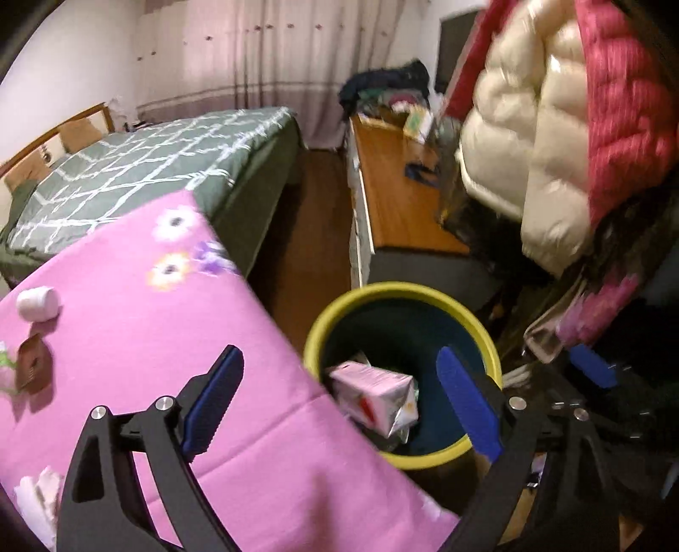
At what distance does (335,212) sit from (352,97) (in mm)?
990

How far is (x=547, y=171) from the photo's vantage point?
0.235 meters

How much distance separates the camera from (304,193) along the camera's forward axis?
1.973 m

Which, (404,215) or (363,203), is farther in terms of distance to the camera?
(363,203)

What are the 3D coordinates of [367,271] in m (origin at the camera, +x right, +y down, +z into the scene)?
(0.082, -0.022, 0.687)

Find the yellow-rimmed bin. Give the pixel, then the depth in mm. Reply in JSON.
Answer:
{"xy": [403, 329], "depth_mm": 375}

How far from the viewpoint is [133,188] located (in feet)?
2.566

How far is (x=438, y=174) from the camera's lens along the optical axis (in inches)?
36.49

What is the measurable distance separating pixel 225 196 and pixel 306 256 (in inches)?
29.12

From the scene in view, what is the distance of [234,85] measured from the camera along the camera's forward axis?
2.045 m

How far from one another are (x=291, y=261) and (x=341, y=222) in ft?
1.649

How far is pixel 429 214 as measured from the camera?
28.50 inches

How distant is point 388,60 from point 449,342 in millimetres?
2926

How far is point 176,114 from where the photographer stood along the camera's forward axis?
2.143 m

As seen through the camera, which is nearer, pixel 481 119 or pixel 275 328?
pixel 275 328

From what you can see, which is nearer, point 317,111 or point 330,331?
point 330,331

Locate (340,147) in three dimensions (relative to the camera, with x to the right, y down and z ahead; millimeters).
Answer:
(47, -1430, 2588)

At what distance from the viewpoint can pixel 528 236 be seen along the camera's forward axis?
0.287 m
